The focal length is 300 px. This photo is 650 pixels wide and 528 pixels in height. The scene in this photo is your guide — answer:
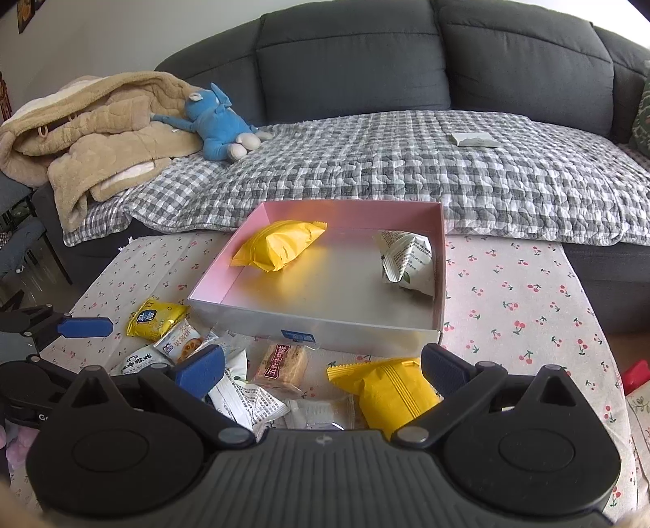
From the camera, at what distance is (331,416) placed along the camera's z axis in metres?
0.204

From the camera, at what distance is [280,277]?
0.366 meters

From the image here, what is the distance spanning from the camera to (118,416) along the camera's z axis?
0.169ft

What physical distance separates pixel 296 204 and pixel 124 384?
36.5 cm

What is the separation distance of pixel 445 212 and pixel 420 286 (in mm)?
137

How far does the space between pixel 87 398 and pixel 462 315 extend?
30.1 cm

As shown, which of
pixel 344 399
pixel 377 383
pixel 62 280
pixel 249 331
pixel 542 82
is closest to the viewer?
pixel 377 383

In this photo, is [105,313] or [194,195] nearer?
[105,313]

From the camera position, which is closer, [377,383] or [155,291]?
[377,383]

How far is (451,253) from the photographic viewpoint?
1.171 ft

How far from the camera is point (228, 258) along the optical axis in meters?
0.366

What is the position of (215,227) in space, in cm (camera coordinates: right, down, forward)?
(-18.0, -6.2, 47.8)

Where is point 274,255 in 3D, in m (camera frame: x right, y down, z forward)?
(-0.057, -0.010, 0.338)

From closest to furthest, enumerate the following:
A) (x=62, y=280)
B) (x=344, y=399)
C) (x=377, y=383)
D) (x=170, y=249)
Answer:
1. (x=377, y=383)
2. (x=344, y=399)
3. (x=170, y=249)
4. (x=62, y=280)

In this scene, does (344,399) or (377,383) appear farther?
(344,399)

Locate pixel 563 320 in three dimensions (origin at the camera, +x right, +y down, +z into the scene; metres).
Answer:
(0.250, 0.056, 0.241)

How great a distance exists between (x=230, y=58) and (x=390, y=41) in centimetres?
54.0

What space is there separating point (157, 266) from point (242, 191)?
19.4 cm

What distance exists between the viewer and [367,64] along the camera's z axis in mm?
723

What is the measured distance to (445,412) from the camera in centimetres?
6.2

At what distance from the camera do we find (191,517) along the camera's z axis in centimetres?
3.1

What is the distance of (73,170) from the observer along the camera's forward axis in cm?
58.5

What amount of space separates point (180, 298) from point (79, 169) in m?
0.577
